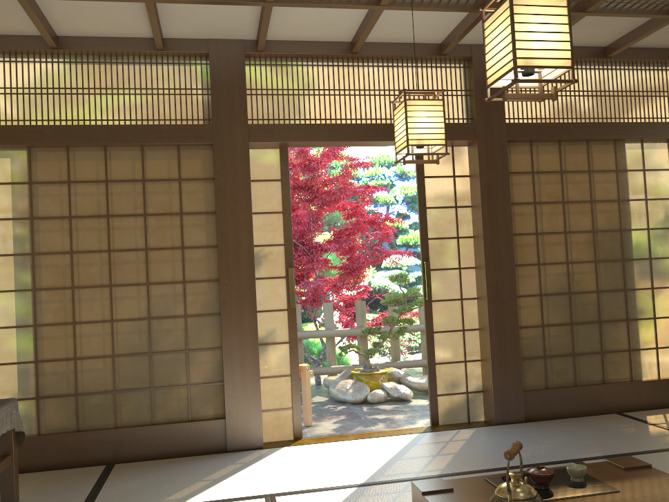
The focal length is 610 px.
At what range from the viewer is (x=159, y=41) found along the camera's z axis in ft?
14.0

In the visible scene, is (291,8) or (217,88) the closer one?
(291,8)

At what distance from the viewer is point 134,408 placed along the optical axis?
433 centimetres

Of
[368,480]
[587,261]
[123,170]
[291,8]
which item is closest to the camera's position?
[368,480]

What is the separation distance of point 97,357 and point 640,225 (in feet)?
14.6

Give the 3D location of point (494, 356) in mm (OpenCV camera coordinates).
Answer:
(1245, 822, 4768)

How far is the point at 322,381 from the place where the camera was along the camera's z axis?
8433 mm

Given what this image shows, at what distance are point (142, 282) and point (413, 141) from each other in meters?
2.29

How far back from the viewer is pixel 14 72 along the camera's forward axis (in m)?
4.30

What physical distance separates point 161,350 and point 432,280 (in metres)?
2.15

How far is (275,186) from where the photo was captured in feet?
15.5

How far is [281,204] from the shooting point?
4.72m

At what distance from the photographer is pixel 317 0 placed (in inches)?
151

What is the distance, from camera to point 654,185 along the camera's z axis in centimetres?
523

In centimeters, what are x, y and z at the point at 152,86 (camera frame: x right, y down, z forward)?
(-133, -120, 448)

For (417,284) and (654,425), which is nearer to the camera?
(654,425)

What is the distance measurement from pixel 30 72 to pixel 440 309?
3513 millimetres

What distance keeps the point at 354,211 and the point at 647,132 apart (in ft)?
12.9

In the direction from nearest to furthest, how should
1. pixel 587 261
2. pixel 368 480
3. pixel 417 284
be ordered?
pixel 368 480 < pixel 587 261 < pixel 417 284

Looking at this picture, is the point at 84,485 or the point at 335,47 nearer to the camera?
the point at 84,485

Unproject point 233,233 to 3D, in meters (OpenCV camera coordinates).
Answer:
(-0.74, -0.13, 4.44)

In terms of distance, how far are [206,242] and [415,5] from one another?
217cm

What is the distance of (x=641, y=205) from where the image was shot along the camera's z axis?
519cm
